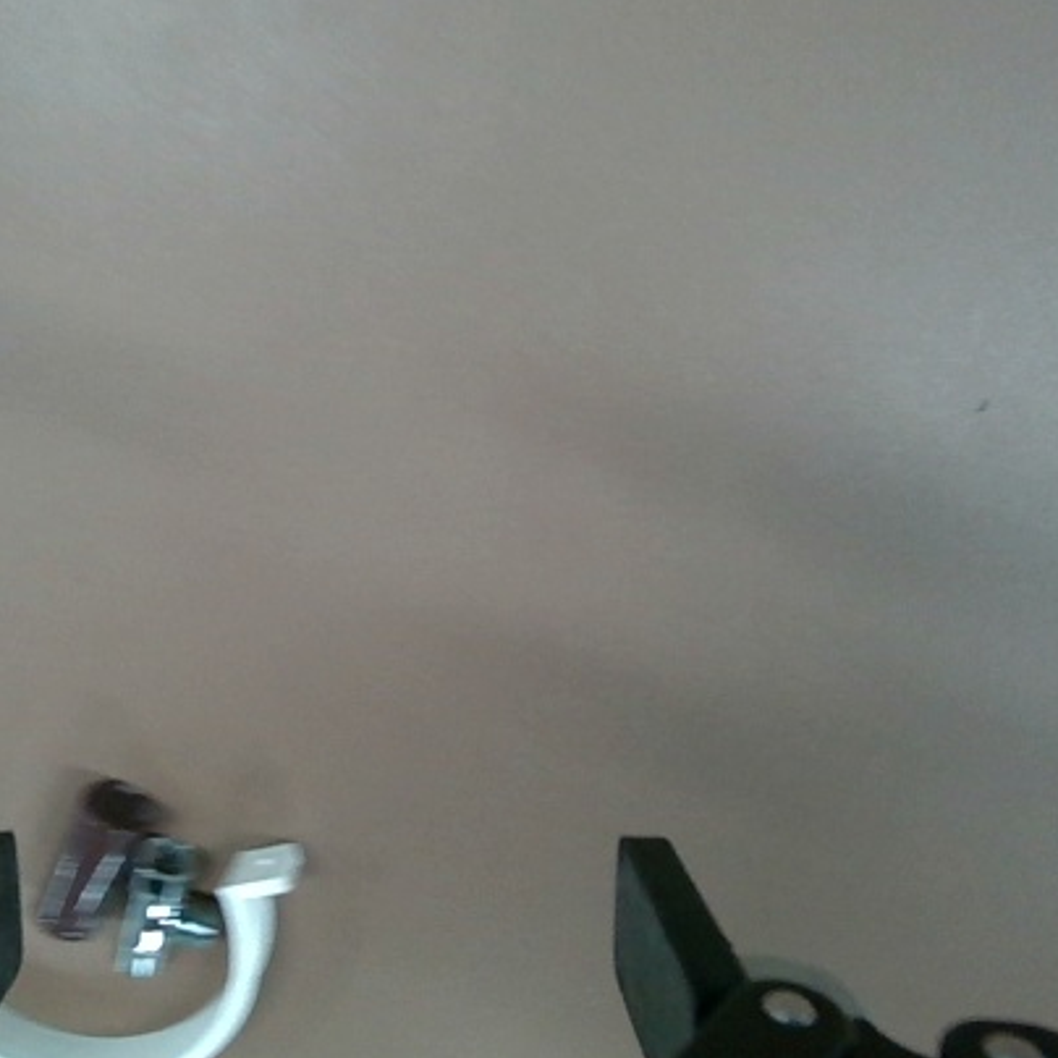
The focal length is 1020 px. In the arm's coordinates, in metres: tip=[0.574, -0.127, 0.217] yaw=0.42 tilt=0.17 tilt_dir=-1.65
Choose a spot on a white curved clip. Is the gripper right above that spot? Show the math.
White curved clip: at (150, 1051)
Going straight down, the gripper lands at: (399, 538)
Error right in the image ≈ -0.111 m
Error up in the image ≈ -0.229 m
Image right, in the arm's axes = (cos(yaw), sin(yaw)) = (cos(0.42), sin(0.42)) = (0.913, 0.408)
Image up, in the arm's axes = (-sin(yaw), cos(yaw)) = (-0.408, 0.913)
Move = error right × image right + error up × image up = -0.111 × (0.913, 0.408) + (-0.229) × (-0.408, 0.913) = (-0.008, -0.254) m
Goal = tip + move = (0.574, -0.127) + (-0.008, -0.254) = (0.566, -0.381) m
Length of the move = √((-0.008)² + (-0.254)²) = 0.254 m
Lined up (within 0.02 m)? 0.254 ≥ 0.02, so no
